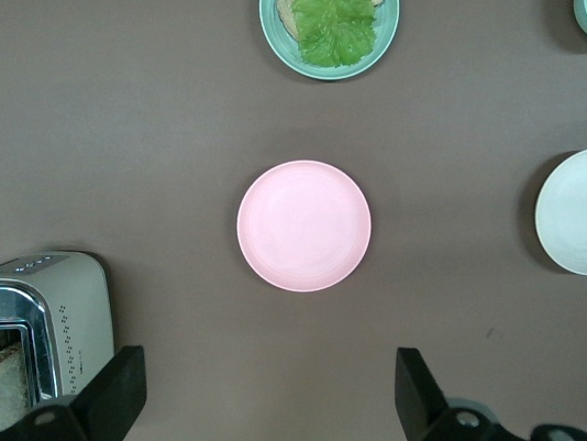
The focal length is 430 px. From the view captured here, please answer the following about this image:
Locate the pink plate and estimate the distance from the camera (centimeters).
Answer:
[302,225], 64.9 centimeters

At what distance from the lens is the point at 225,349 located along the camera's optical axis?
26.73 inches

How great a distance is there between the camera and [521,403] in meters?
0.70

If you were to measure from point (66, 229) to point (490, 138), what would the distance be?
660mm

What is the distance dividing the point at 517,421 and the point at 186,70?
772mm

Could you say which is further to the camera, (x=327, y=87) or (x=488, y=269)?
(x=488, y=269)

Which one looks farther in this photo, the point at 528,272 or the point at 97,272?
the point at 528,272

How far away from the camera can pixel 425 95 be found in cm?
63.1

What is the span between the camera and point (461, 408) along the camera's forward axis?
109mm

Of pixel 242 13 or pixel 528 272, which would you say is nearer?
pixel 242 13

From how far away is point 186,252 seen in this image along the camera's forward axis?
65.6 cm

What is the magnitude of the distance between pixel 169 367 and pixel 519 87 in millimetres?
693

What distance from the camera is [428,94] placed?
63.1 cm

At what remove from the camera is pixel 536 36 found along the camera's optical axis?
0.62 metres

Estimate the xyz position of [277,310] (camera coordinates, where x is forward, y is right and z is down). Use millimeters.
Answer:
(672, -25, 141)

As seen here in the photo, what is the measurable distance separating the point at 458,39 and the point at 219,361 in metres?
0.61

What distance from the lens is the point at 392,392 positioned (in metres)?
0.69

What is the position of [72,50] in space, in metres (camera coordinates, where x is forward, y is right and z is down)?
(0.610, -0.321, -0.247)
